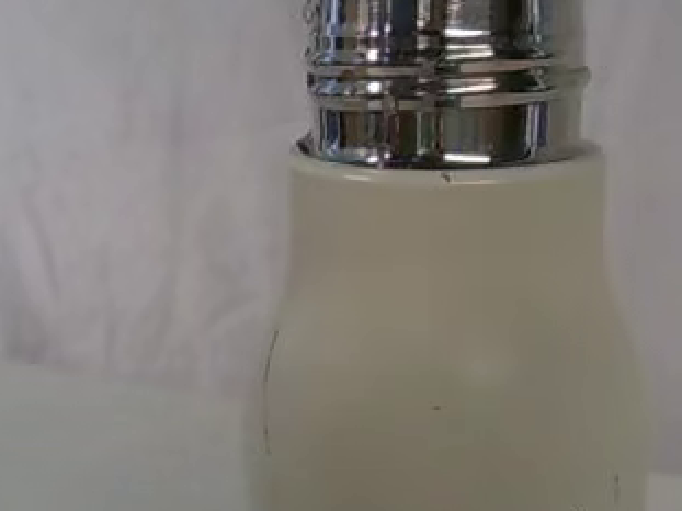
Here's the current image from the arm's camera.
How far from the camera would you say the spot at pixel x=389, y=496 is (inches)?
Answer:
Roughly 5 inches from the viewpoint.
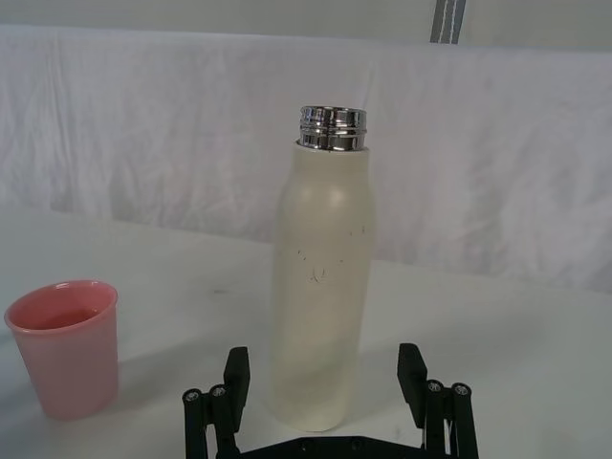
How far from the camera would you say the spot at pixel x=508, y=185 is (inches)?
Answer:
Roughly 22 inches from the viewpoint.
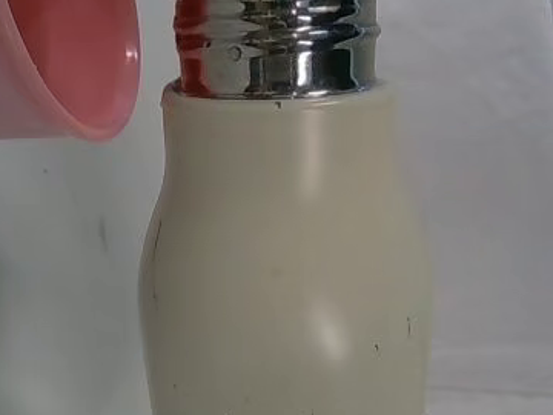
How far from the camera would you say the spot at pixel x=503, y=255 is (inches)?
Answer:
Roughly 19 inches from the viewpoint.
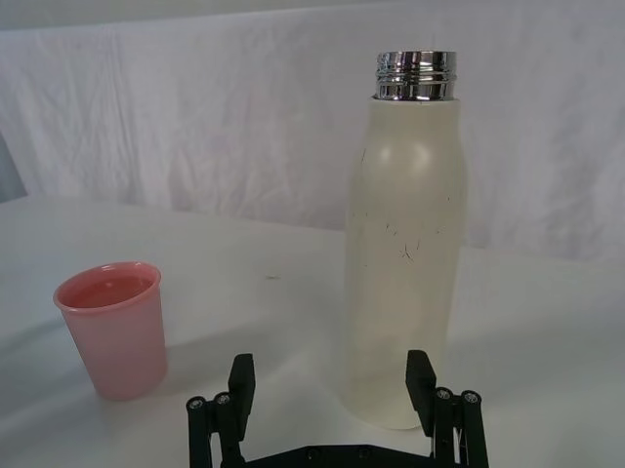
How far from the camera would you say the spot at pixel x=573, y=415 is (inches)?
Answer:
Roughly 10 inches from the viewpoint.
